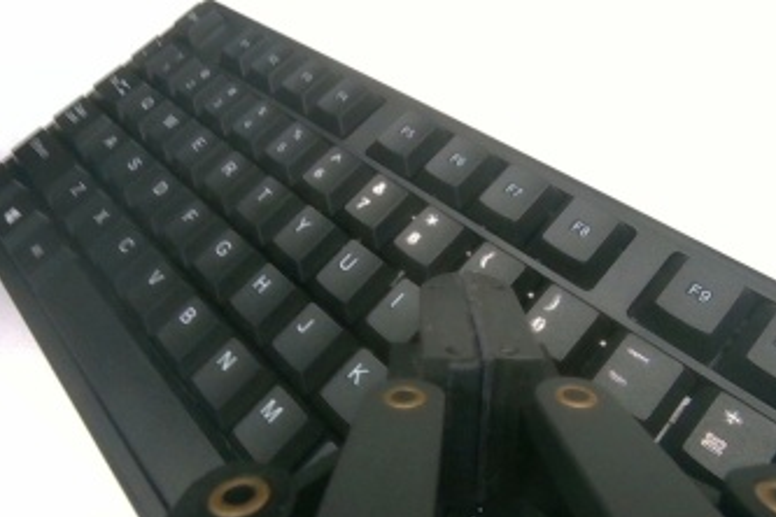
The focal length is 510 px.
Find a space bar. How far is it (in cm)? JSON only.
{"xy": [171, 448], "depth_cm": 11.6}
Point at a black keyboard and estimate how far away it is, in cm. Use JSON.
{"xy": [220, 222], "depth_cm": 14.8}
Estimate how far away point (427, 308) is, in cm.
9.0
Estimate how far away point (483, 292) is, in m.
0.094
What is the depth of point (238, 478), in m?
0.059
